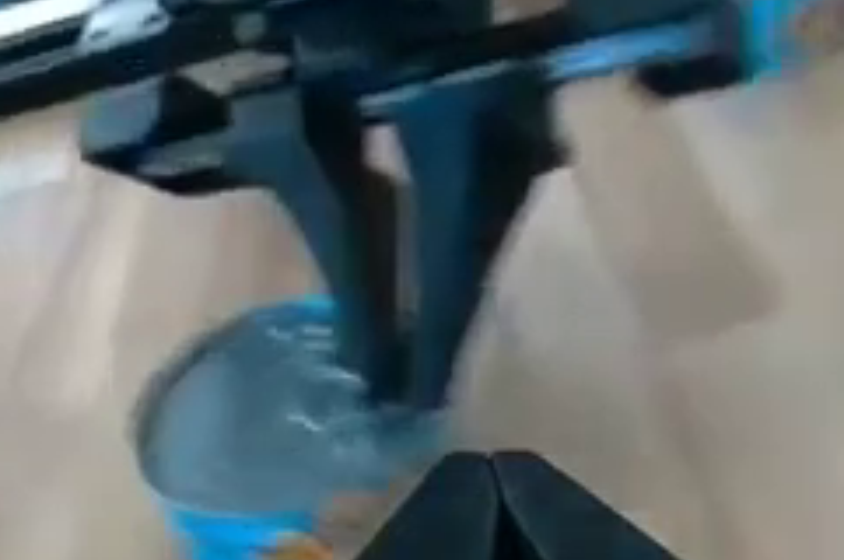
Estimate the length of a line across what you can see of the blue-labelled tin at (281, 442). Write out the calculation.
Physical span ~ 6.1 cm
Edges: (179, 535), (353, 377)
Span in the image = sqrt((353 - 179)**2 + (535 - 377)**2) = 235 px
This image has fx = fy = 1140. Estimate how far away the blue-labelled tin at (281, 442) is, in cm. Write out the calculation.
Distance = focal length * physical span / span in the image = 1140 * 6.1 / 235 = 29.6 cm
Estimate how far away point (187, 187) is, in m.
0.37
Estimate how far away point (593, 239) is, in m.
0.38
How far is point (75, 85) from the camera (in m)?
0.60
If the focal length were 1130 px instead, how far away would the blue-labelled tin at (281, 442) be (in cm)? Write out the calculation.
Distance = focal length * physical span / span in the image = 1130 * 6.1 / 235 = 29.3 cm
